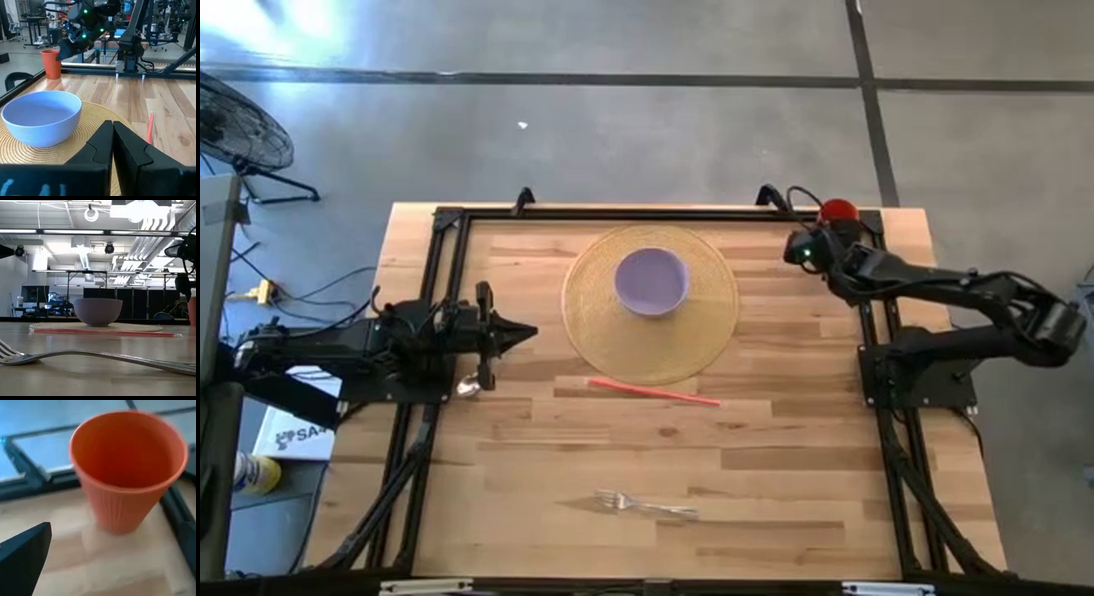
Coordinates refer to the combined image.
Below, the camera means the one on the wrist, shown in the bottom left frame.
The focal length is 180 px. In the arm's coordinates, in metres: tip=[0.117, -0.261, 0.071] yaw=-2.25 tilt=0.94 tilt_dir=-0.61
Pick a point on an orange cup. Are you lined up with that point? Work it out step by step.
Orange cup: pixel (128, 469)
Where the gripper would land, going straight down: (118, 563)
Offset right in the picture ≈ 0.013 m
Offset up in the picture ≈ 0.079 m
Picture right, in the arm's axes = (cos(yaw), sin(yaw)) = (cos(-2.25), sin(-2.25)) = (-0.628, -0.778)
Picture up, in the arm's axes = (-sin(yaw), cos(yaw)) = (0.778, -0.628)
Move = offset right × picture right + offset up × picture up = 0.013 × (-0.628, -0.778) + 0.079 × (0.778, -0.628) = (0.053, -0.060) m
Goal = tip + move = (0.117, -0.261) + (0.053, -0.060) = (0.170, -0.321) m
Distance to move = √(0.053² + (-0.060)²) = 0.080 m
Lined up (within 0.02 m)? 0.080 ≥ 0.02, so no
